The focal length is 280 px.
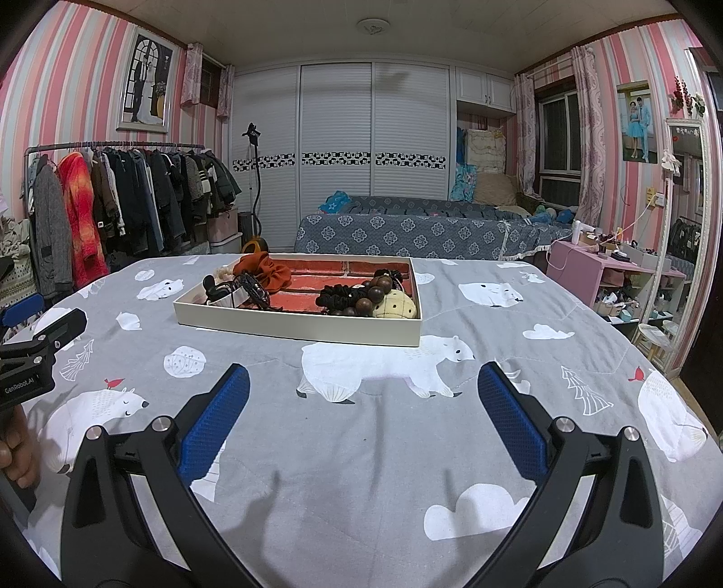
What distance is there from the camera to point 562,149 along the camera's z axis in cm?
227.9

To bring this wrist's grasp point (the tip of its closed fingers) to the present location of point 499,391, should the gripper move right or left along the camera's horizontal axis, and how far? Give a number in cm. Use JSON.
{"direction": "right", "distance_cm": 4.4}

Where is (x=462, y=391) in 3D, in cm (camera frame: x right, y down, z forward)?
(9.1, 9.3, 22.6)

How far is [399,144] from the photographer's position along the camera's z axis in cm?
316.4

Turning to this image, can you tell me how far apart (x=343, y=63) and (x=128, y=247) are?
3.245 m

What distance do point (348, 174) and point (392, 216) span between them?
206.5cm

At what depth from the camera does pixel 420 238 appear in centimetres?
159.0

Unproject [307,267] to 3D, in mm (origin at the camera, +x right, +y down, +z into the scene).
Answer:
(-103, -41, 535)

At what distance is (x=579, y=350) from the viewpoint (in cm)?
25.9

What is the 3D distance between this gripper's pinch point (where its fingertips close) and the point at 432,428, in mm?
108

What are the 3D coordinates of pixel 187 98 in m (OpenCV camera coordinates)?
(-1.766, -1.935, 1.938)

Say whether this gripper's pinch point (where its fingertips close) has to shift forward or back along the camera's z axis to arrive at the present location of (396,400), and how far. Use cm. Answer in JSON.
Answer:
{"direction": "forward", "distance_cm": 9.3}

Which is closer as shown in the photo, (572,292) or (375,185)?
(572,292)

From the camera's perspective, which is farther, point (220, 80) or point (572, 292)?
point (220, 80)

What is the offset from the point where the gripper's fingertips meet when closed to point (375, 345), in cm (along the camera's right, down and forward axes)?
(1.5, 2.7, 17.6)

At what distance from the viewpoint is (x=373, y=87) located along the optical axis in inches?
113.32

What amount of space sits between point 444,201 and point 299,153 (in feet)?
6.378

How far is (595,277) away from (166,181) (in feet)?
9.204

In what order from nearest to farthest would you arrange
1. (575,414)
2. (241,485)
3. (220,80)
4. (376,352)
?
(241,485) < (575,414) < (376,352) < (220,80)

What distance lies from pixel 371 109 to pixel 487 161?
1.689 m

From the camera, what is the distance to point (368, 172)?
3.317 metres

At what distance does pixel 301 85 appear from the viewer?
9.395ft

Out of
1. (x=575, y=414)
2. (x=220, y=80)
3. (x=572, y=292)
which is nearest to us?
(x=575, y=414)

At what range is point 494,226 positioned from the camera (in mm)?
1554

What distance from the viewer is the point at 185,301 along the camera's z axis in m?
0.351

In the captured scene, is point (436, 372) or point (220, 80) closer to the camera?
point (436, 372)

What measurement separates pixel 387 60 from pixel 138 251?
11.458 ft
